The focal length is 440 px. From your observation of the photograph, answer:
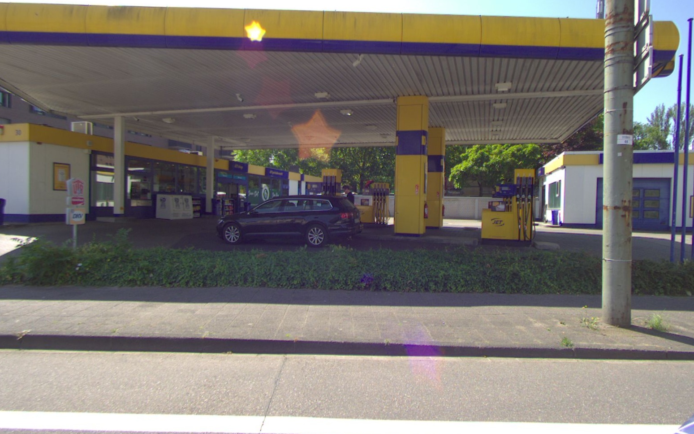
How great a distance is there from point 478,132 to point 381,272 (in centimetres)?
1759

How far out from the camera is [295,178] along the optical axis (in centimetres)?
3865

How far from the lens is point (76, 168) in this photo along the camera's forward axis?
17.8 meters

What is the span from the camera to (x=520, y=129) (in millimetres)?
22227

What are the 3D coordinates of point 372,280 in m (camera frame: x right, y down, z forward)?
(0.43, 1.06, 7.70)

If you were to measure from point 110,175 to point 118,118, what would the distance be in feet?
8.32

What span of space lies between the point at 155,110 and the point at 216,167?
9300 mm

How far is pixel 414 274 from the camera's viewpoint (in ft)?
25.9

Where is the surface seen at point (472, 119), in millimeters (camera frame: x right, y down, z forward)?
(5487, -4108, 19613)

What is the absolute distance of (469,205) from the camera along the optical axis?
136 ft

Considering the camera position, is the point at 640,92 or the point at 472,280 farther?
the point at 472,280

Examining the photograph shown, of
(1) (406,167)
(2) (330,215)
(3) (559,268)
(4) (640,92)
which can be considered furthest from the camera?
(1) (406,167)

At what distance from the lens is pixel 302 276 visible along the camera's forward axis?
25.4 ft

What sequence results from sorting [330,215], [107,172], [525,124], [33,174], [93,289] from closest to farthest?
[93,289] < [330,215] < [33,174] < [107,172] < [525,124]

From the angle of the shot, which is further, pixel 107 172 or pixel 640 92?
pixel 107 172

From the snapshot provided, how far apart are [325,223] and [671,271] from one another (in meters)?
7.91

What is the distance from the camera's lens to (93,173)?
18.7 metres

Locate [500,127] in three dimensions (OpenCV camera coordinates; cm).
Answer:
(733, -413, 2148)

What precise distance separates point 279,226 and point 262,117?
7.77 metres

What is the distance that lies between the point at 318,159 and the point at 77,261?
38.5 m

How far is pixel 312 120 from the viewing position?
2012cm

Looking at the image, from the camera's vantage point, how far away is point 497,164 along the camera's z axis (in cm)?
3819

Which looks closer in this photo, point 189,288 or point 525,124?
point 189,288
